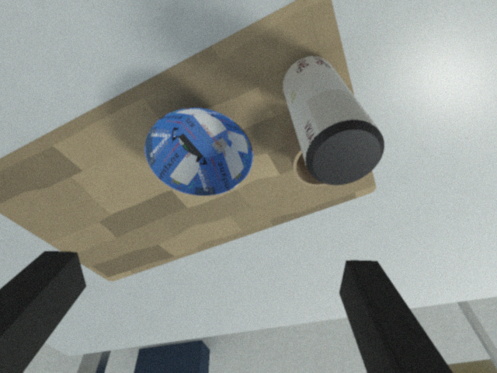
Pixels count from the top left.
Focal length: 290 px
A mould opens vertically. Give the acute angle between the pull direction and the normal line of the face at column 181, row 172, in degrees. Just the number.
57
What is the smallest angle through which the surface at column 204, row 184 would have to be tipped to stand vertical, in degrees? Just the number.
31
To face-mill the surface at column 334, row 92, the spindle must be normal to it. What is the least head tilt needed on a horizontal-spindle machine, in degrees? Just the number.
0
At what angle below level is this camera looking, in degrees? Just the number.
49
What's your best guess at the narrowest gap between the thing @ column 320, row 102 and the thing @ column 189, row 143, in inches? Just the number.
2
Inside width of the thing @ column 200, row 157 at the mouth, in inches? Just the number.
4
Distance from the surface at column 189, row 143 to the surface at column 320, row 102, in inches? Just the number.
7
